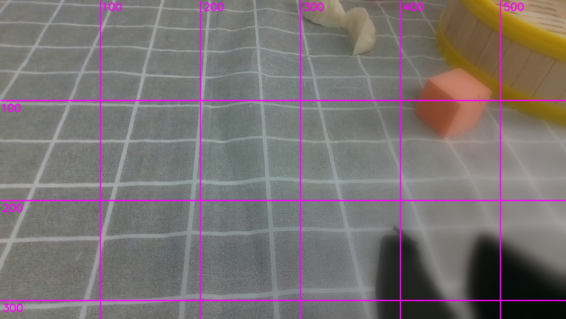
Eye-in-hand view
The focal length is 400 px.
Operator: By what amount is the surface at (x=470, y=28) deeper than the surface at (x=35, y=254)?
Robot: 14.5 centimeters
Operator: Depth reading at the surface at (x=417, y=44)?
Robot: 42.6 centimeters
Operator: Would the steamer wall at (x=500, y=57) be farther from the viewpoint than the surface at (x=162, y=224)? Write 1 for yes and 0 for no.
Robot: 1
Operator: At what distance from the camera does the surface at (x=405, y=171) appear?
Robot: 29.6 centimeters
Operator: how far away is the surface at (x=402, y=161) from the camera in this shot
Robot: 30.3 centimeters
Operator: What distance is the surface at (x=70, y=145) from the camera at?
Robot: 27.7 centimeters
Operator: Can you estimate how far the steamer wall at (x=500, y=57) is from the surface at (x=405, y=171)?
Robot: 14.1 centimeters
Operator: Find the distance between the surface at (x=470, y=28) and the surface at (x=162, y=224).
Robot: 31.7 centimeters
